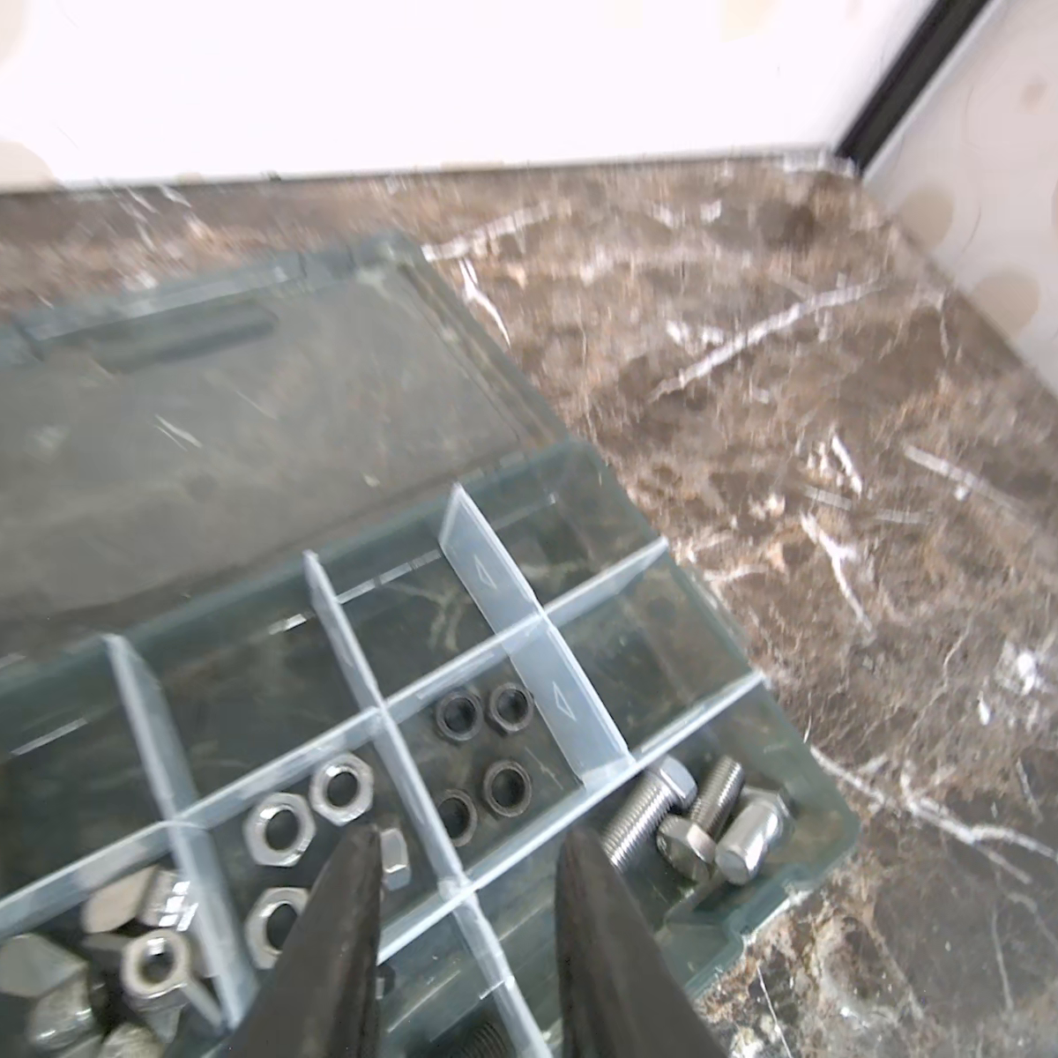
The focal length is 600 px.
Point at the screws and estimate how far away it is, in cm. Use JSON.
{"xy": [644, 816], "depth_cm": 25.0}
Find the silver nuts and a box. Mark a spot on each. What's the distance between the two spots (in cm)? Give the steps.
Silver nuts: at (273, 830), depth ≈ 23.3 cm
Box: at (823, 825), depth ≈ 24.3 cm
Offset across the image ≈ 22.2 cm
Depth offset = 24.3 − 23.3 = 1.0 cm
Distance = √(offset across the image² + depth offset²) = √(22.2² + 1.0²) = 22.2 cm
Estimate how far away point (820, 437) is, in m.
0.397
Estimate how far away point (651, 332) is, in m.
0.415
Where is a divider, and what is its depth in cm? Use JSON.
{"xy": [490, 953], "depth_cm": 18.6}
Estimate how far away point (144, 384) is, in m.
0.324
